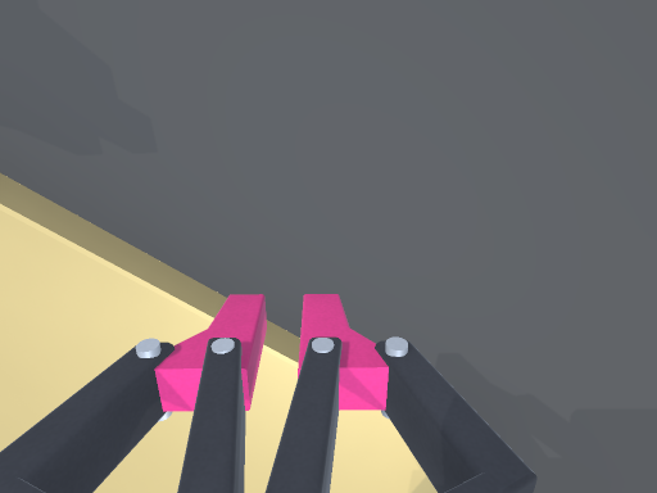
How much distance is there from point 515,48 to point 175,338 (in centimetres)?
17.5

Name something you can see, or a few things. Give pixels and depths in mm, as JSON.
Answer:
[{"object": "tray", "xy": [109, 315], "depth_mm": 174}]

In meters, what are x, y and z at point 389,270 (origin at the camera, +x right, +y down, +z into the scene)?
(0.026, 0.010, 0.179)

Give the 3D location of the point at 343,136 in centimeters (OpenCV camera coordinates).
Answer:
(0.6, -4.2, 16.1)

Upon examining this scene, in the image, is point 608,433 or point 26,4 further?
point 608,433

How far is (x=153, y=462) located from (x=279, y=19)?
0.647 ft

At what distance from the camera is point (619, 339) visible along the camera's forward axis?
0.644 ft

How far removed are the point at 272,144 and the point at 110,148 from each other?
0.196 ft

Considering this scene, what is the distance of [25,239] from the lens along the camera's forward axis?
6.38 inches

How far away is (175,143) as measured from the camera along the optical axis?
15.8cm

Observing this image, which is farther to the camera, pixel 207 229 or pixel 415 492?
pixel 415 492

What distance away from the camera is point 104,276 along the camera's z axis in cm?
16.8

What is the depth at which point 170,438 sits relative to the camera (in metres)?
0.193

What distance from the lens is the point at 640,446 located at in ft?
0.710

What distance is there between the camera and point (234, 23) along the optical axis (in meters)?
0.147

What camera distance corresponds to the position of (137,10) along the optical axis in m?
0.144

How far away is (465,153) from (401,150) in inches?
1.01

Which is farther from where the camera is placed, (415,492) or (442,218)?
(415,492)
